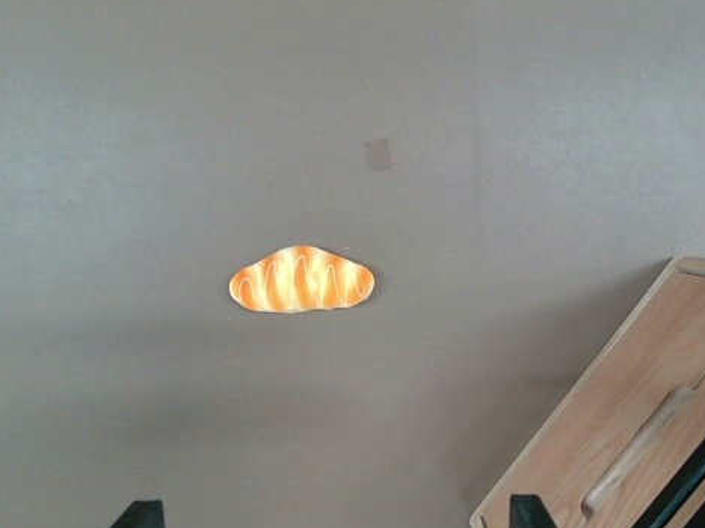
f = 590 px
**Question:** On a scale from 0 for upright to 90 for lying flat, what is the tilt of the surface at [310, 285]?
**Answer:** 89 degrees.

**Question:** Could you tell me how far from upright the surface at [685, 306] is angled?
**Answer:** 1 degree.

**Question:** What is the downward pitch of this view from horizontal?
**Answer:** 85 degrees.

